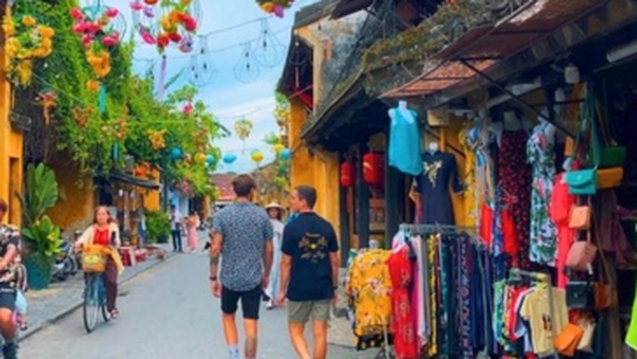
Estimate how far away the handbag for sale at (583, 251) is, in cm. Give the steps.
Opposite edges: (588, 236), (588, 270)
True span ≈ 22.5 cm
Span in the image = 270 − 236 = 34 px
Focal length ≈ 830 px
Distance = focal length × true span ÷ span in the image = 830 × 22.5 ÷ 34 = 549.3 cm
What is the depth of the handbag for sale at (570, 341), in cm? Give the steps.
Opposite edges: (576, 323), (560, 354)
True span ≈ 24.3 cm
Span in the image = √((576 − 560)² + (354 − 323)²) = 35 px
Distance = focal length × true span ÷ span in the image = 830 × 24.3 ÷ 35 = 576.3 cm
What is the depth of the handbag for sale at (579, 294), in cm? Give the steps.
Opposite edges: (579, 280), (579, 309)
True span ≈ 19.6 cm
Span in the image = 309 − 280 = 29 px
Distance = focal length × true span ÷ span in the image = 830 × 19.6 ÷ 29 = 561.0 cm
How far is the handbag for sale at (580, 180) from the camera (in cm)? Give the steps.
Opposite edges: (564, 181), (596, 181)
True span ≈ 21.6 cm
Span in the image = 596 − 564 = 32 px
Distance = focal length × true span ÷ span in the image = 830 × 21.6 ÷ 32 = 560.2 cm
